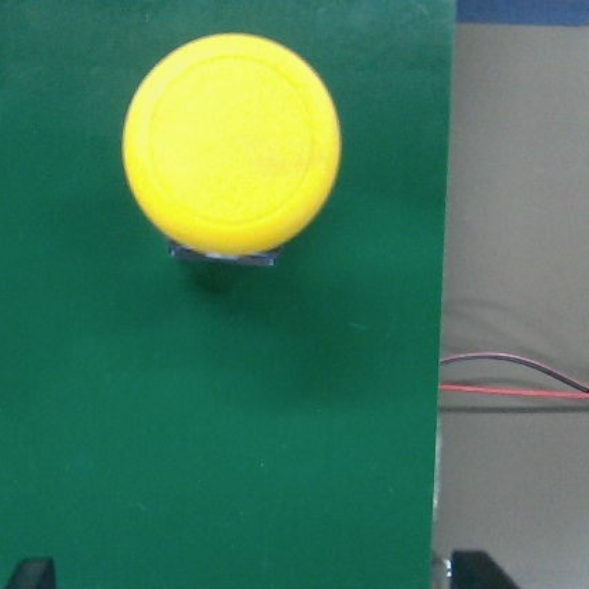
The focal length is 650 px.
Tell which is farther away: the green belt or the yellow button.
Answer:
The green belt.
What's the spatial distance between the green belt near (172, 462) and the yellow button near (232, 143)? No need to be exact.
Answer:
0.10 m.
Jaw opening for the yellow button? No need to be exact.
Answer:
0.04 m.
